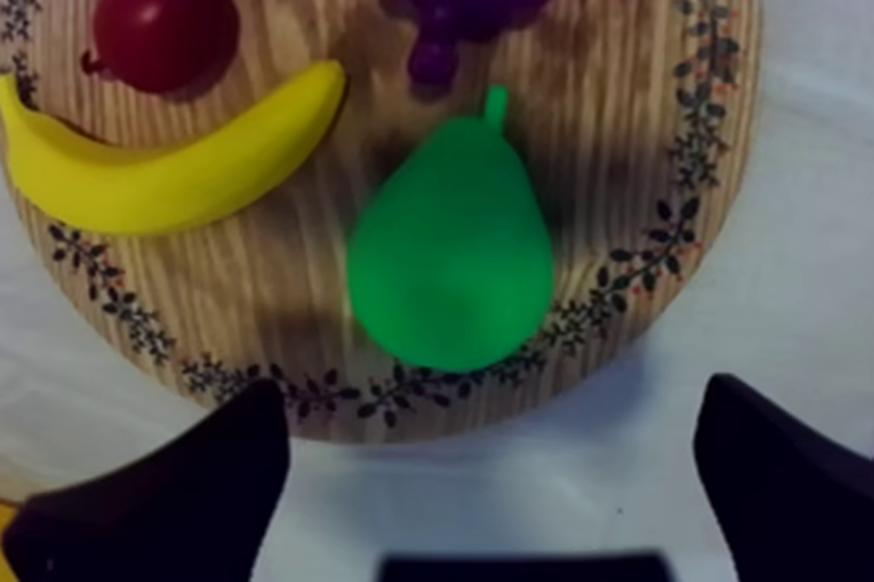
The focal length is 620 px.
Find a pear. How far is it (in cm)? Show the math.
Pixel: (449, 259)
Edges: (413, 150), (480, 368)
Span in the image = √((480 − 413)² + (368 − 150)²) = 228 px
Physical span ≈ 7.8 cm
Distance from the camera = focal length × physical span ÷ span in the image = 620 × 7.8 ÷ 228 = 21.2 cm
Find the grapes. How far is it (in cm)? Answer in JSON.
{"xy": [460, 13], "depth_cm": 18.2}
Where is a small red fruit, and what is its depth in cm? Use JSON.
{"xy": [164, 29], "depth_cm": 18.0}
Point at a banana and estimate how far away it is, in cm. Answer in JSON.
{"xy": [172, 167], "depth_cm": 20.3}
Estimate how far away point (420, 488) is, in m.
0.29
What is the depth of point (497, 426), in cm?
27.8
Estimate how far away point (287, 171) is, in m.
0.22
